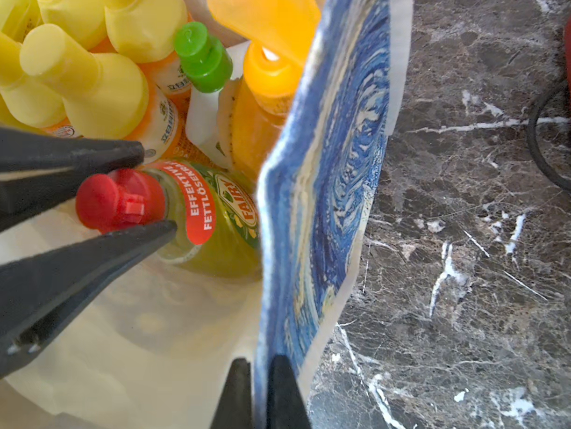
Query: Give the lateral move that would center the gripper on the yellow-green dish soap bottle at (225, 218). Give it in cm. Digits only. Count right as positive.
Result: -2.1
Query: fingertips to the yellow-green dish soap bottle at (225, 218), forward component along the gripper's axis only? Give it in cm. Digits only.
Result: 9.1
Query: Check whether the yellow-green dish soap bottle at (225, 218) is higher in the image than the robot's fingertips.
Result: yes
